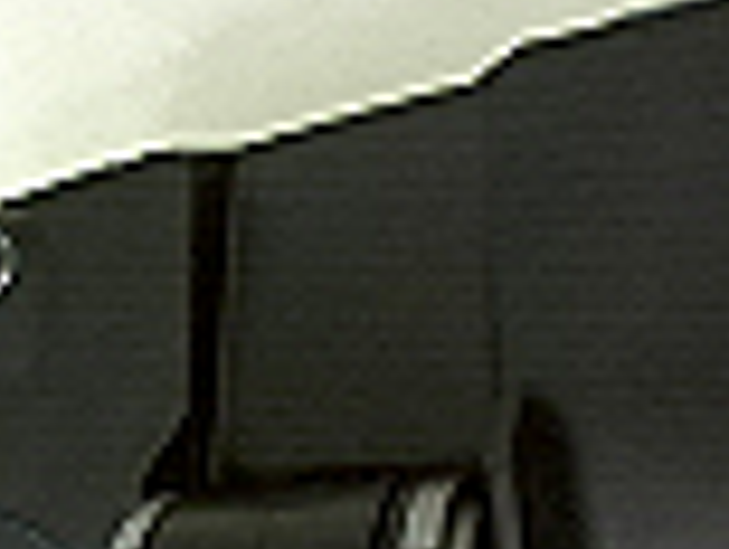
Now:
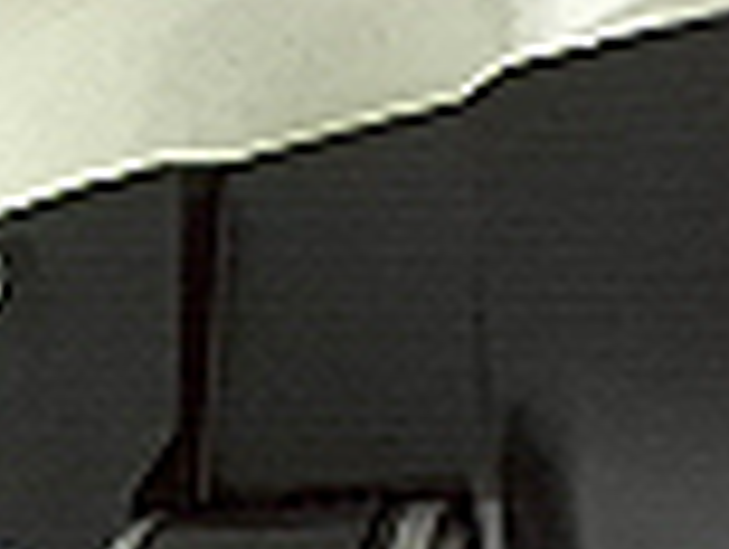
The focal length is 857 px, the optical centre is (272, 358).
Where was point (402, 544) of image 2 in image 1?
[413, 525]
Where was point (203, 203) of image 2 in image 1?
[213, 189]
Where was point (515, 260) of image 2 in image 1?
[528, 241]
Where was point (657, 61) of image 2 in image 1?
[671, 39]
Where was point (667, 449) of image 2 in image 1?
[680, 432]
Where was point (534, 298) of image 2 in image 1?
[547, 279]
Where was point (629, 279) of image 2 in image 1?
[643, 260]
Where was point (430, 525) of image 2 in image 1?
[441, 506]
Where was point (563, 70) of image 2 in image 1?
[573, 51]
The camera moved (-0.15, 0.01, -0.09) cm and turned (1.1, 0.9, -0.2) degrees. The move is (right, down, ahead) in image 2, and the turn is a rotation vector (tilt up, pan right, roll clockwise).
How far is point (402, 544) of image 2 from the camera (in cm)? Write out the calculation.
Match in image 1: (413, 525)
Lens distortion: small
With the camera's turn undone = (413, 525) rotated by (-1.1, -0.9, 0.2) degrees = (399, 542)
Shift in x = 399 − 402 = -3 px, too small to triangulate
Depth by eye ≈ 35.7 cm
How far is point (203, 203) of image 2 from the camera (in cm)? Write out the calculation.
Match in image 1: (213, 189)
Lens distortion: small
With the camera's turn undone = (213, 189) rotated by (-1.1, -0.9, 0.2) degrees = (200, 206)
Shift in x = 200 − 203 = -3 px, too small to triangulate
Depth by eye ≈ 58.0 cm
